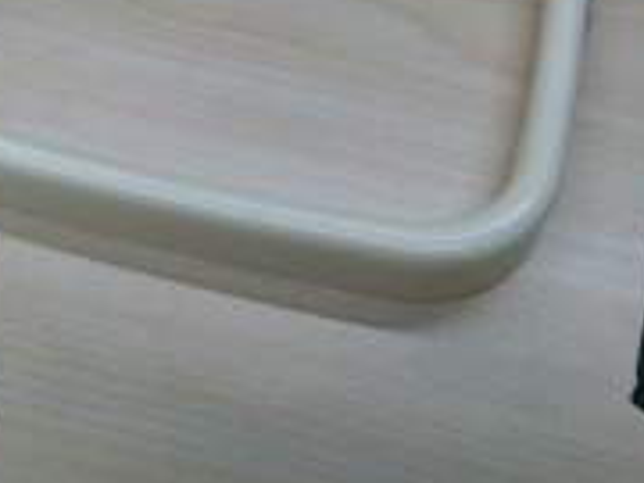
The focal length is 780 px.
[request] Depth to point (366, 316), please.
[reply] 0.16 m
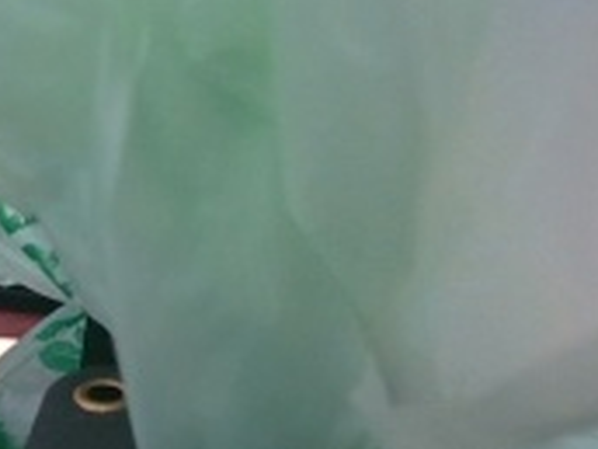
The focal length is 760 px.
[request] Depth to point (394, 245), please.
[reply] 0.08 m
